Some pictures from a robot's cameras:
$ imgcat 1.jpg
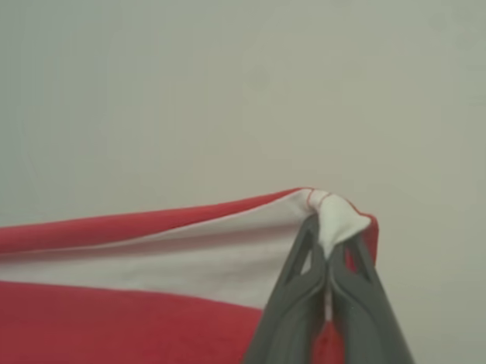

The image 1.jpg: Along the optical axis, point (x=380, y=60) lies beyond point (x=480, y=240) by eight centimetres.
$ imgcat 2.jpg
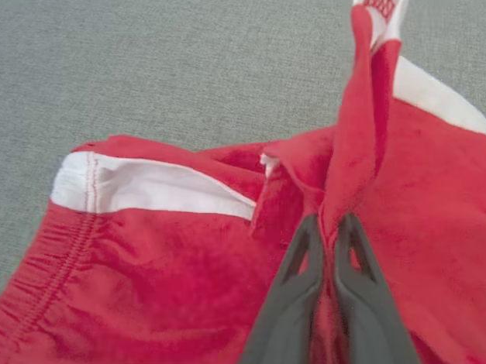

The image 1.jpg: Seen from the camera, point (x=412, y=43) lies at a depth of thirty-five centimetres.
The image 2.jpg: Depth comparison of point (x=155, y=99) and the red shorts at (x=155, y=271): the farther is point (x=155, y=99).
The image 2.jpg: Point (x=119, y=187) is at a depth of eighteen centimetres.
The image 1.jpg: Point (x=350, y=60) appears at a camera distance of thirty-eight centimetres.
